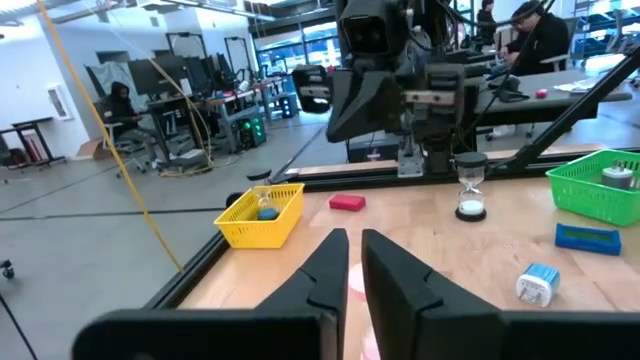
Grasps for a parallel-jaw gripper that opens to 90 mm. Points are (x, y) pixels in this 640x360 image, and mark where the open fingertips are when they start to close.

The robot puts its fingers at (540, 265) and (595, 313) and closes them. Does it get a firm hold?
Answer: No

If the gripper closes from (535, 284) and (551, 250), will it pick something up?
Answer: No

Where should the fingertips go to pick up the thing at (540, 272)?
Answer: [[500, 279], [583, 306]]

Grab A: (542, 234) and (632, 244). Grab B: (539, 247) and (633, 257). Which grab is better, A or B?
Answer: A

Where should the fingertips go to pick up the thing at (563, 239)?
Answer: [[549, 236], [627, 251]]

